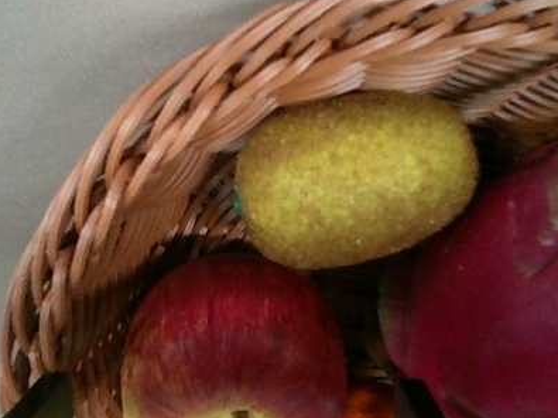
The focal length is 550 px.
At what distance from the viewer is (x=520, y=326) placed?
0.130 m

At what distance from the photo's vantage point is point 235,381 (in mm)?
145

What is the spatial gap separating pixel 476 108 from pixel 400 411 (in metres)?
0.096

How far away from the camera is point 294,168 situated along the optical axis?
13.6cm

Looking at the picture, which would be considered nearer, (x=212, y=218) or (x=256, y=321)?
(x=256, y=321)

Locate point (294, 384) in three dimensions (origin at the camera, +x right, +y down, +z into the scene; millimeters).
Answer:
(4, 47, 148)

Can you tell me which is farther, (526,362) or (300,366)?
(300,366)

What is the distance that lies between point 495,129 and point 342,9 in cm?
8.9

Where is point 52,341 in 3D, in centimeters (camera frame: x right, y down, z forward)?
(-6.1, 3.5, 14.6)

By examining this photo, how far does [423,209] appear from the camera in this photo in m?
0.140

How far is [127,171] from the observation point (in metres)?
0.129

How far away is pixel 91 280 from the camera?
5.81 inches

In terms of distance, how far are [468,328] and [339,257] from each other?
0.121 feet

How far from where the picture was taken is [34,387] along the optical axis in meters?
0.137

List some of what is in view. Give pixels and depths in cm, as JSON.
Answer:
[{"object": "apple", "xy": [232, 374], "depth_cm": 14.4}, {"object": "rough yellow-green fruit", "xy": [355, 180], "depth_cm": 13.4}]

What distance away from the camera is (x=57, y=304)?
0.139m

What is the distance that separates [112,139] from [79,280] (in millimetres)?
39

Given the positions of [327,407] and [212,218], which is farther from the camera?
[212,218]
